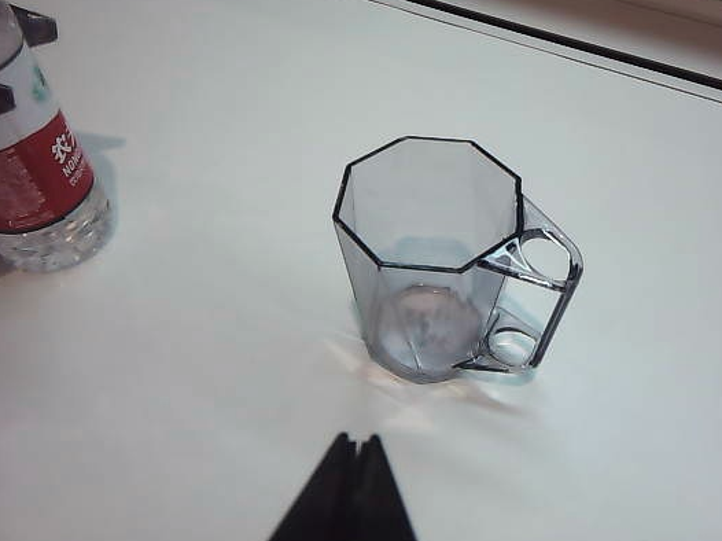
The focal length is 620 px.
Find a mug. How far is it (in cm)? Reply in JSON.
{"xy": [426, 247], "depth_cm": 32.3}
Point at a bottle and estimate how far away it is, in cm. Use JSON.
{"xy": [28, 166], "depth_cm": 30.4}
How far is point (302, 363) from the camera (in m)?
0.319
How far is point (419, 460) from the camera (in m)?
0.286
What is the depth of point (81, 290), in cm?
34.8
